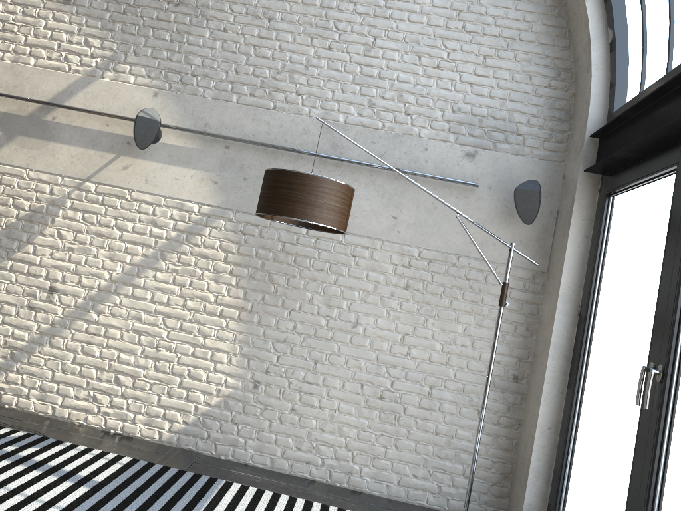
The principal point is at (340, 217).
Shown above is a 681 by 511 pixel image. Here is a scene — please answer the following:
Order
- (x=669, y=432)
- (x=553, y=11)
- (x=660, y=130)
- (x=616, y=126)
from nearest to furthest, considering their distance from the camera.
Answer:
(x=669, y=432), (x=660, y=130), (x=616, y=126), (x=553, y=11)

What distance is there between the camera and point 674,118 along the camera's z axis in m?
2.83

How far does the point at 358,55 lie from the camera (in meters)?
4.39

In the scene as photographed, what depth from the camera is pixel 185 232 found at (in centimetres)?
432

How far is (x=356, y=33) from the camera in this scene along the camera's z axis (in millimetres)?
4406

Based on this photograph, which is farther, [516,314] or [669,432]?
[516,314]

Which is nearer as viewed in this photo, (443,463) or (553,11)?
(443,463)

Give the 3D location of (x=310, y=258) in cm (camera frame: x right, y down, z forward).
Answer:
(-21, 30, 423)

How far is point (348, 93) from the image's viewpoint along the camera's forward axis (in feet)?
14.3

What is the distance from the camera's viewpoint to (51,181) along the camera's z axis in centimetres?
442

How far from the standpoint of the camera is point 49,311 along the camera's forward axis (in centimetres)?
431

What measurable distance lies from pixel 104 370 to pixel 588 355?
3284 mm

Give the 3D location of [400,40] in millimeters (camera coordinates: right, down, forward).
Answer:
(443, -1312, 4380)

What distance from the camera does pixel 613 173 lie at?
3628 mm

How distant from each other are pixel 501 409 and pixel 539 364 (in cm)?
42

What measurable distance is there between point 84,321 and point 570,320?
3.38 meters

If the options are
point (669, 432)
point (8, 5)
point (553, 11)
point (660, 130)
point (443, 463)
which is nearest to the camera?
point (669, 432)

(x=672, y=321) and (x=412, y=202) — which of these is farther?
(x=412, y=202)

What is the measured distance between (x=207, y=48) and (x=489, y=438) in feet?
11.4

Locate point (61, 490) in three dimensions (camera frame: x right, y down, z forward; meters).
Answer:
(-1.47, 1.44, 3.10)

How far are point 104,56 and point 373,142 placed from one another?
217 cm

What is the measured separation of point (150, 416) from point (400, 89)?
296 cm

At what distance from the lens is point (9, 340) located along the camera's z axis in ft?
14.1
